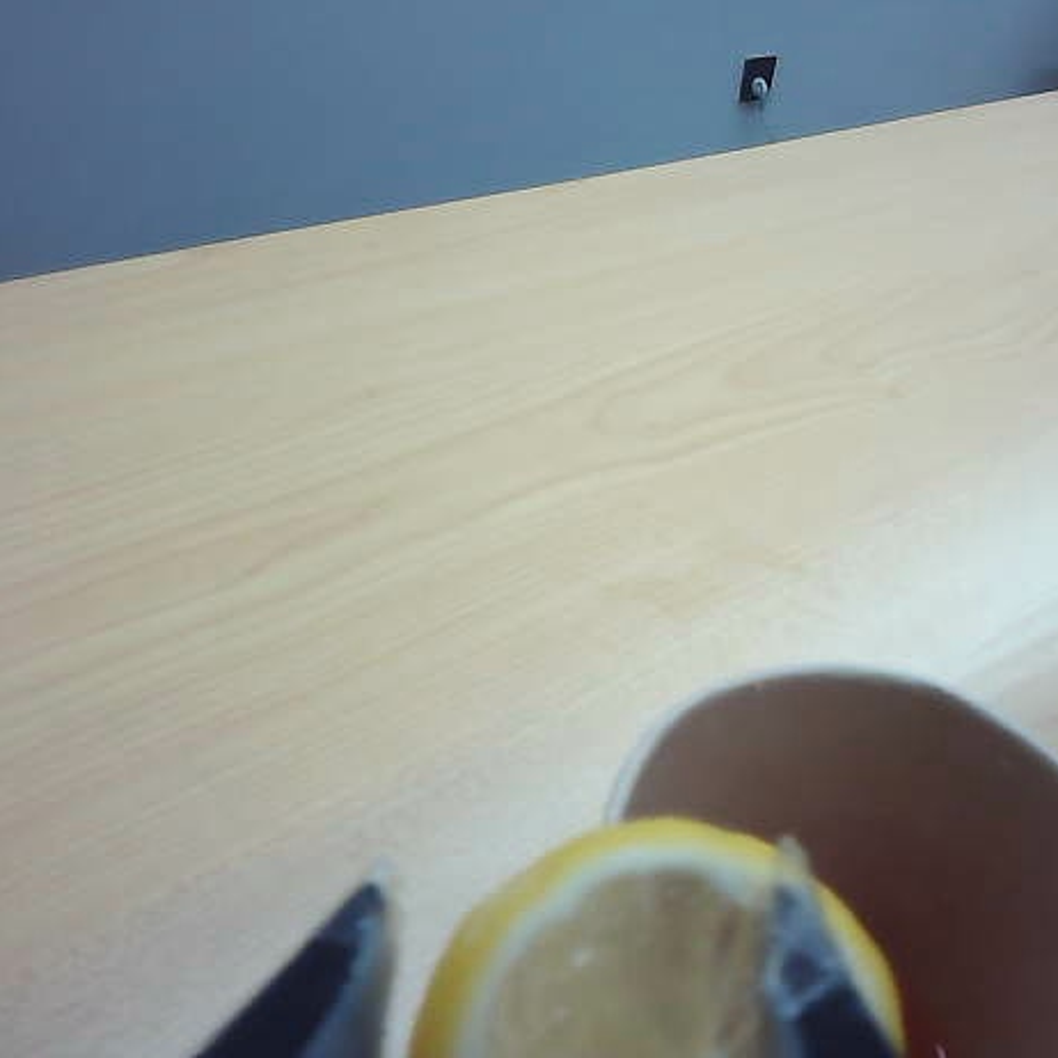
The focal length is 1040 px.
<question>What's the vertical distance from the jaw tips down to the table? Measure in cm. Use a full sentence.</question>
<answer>The fingertips are 11.9 centimetres off the table.</answer>
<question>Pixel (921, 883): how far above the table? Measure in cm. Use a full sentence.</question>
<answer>Pixel (921, 883) is 6.6 centimetres above the table.</answer>
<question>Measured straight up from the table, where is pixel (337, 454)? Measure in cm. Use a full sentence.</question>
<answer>Measured up from the table, pixel (337, 454) is at 0.0 centimetres.</answer>
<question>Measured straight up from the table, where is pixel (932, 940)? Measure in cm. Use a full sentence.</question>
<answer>Pixel (932, 940) is 5.8 centimetres above the table.</answer>
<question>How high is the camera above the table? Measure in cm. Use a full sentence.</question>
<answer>The lens's height over the table is 20.8 centimetres.</answer>
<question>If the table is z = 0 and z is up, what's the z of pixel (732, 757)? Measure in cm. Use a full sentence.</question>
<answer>Pixel (732, 757) is 8.6 centimetres above the table.</answer>
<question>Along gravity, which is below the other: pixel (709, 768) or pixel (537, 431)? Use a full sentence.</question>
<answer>Of pixel (709, 768) and pixel (537, 431), pixel (537, 431) is lower.</answer>
